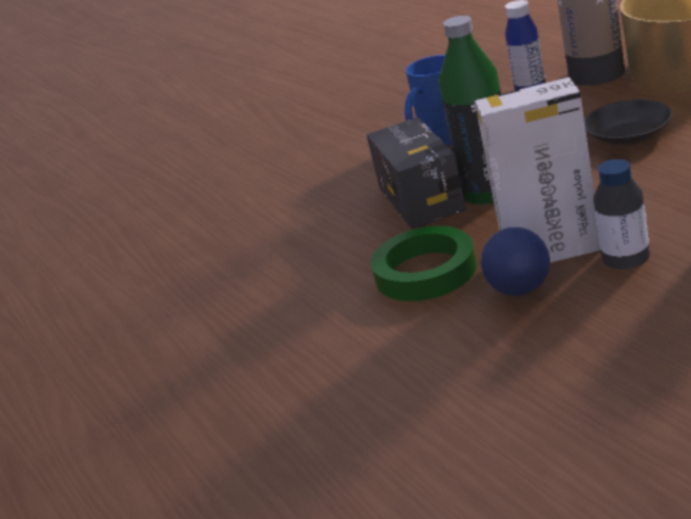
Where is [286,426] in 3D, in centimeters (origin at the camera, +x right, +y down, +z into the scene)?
(-5.2, 14.8, 98.7)

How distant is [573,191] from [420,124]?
27.9 cm

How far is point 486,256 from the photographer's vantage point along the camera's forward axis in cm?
105.5

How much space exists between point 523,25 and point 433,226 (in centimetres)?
39.6

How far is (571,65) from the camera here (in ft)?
4.831

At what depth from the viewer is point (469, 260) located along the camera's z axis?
1118 millimetres

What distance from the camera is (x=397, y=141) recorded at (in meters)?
1.275

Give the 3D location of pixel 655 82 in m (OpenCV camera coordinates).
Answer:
(0.395, -0.225, 1.398)

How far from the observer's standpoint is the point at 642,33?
4.509 ft

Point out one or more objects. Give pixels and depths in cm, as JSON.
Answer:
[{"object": "bowl", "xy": [628, 121], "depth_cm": 133.8}, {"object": "box", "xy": [417, 173], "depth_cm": 121.4}]

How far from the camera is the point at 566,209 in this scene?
1.086 metres

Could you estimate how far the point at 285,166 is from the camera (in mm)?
1475

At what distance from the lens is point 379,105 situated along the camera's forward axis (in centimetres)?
157.9
